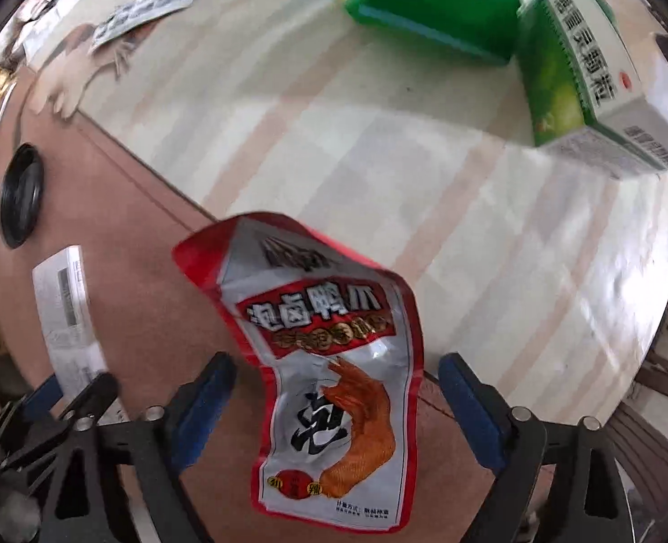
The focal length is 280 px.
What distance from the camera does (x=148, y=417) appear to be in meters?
0.07

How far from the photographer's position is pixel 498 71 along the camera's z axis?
0.12 m

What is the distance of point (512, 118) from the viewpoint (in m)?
0.12

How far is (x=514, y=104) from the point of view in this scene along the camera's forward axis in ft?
0.40

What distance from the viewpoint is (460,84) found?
0.12 metres

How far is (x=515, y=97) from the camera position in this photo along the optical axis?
0.12 m

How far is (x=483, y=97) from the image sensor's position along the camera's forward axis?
124 millimetres

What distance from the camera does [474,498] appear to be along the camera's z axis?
0.13 meters
